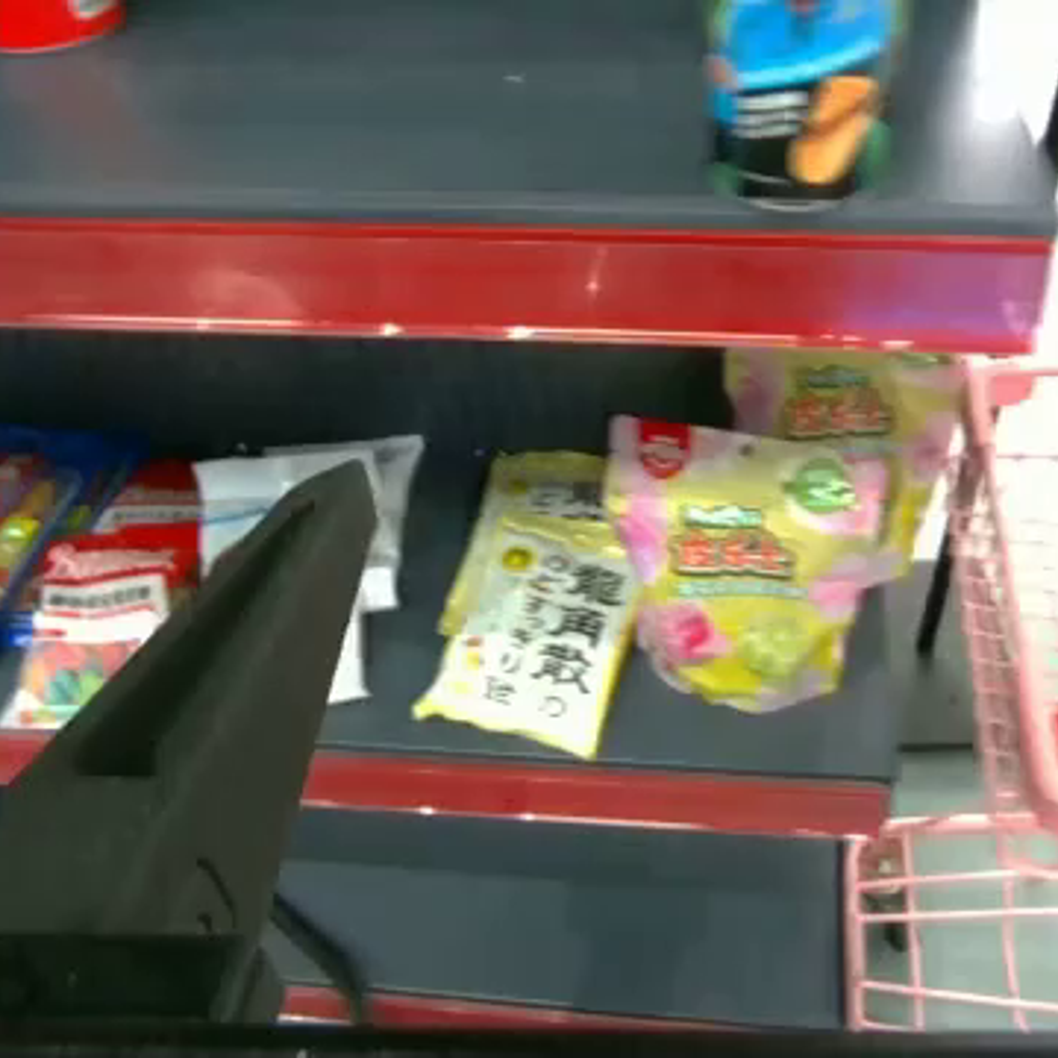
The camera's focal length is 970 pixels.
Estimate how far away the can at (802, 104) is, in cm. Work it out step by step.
True size ≈ 5.5 cm
Opposite edges: (712, 104), (880, 104)
Size in pixels = 880 − 712 = 168 px
Depth = focal length × true size ÷ size in pixels = 970 × 5.5 ÷ 168 = 31.8 cm
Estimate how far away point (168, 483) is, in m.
0.84
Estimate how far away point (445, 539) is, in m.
0.79
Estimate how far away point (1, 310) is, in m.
0.38
